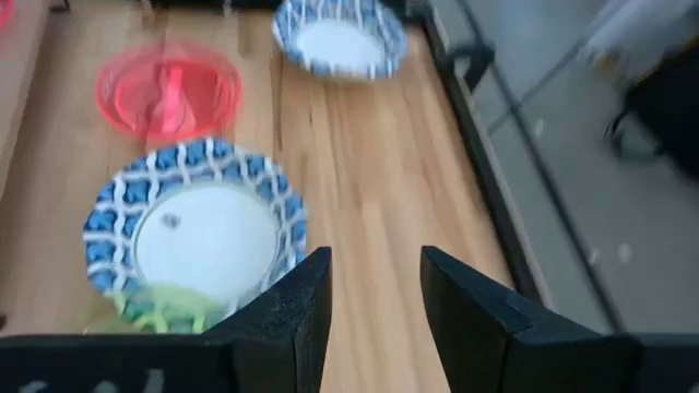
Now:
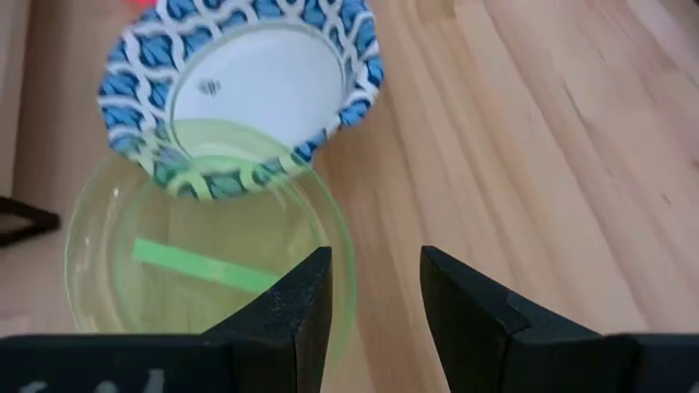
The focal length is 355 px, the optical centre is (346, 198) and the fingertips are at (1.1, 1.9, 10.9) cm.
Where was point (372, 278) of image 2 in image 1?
out of view
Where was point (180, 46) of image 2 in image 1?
[156, 188]
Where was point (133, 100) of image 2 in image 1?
[111, 234]
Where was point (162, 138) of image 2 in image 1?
[126, 265]
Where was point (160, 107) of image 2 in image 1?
[128, 236]
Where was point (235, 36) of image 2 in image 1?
[200, 187]
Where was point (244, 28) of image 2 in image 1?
[209, 183]
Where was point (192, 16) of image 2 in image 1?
[172, 169]
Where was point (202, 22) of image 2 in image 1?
[179, 173]
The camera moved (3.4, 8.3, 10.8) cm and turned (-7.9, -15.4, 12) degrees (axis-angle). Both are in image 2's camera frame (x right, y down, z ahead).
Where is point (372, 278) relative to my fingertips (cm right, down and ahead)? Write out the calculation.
In image 1: out of view, so can't triangulate
Depth by eye ≈ 20.1 cm
Right of the camera = (x - centre x) * depth / focal length = (372 - 346) * 20.1 / 355 = 1.5 cm
Down from the camera = (y - centre y) * depth / focal length = (278 - 198) * 20.1 / 355 = 4.5 cm
From the fingertips = (right, down, depth) - fingertips = (1.5, 4.5, 20.1) - (1.1, 1.9, 10.9) = (0.4, 2.6, 9.2) cm
Between the fingers? no
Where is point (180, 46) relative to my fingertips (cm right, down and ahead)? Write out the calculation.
In image 1: (156, 188)
Lens distortion: small
With the camera's turn undone = (156, 188) rotated by (7.9, 15.4, -12) degrees = (261, 169)
Shift in y = 169 - 46 = 123 px
Pixels from centre = 169 - 198 = -29 px
Depth = (focal length * move down - pixels from centre * move ahead) / shift = (355 * 8.3 - (-29) * 10.8) / 123 = (2946.5 - (-313.2)) / 123 = 3259.7 / 123 = 26.5 cm
Right of the camera ≈ -12.5 cm
Down from the camera ≈ -11.5 cm
From the fingertips = (right, down, depth) - fingertips = (-12.5, -11.5, 26.5) - (1.1, 1.9, 10.9) = (-13.6, -13.4, 15.6) cm
Between the fingers? no
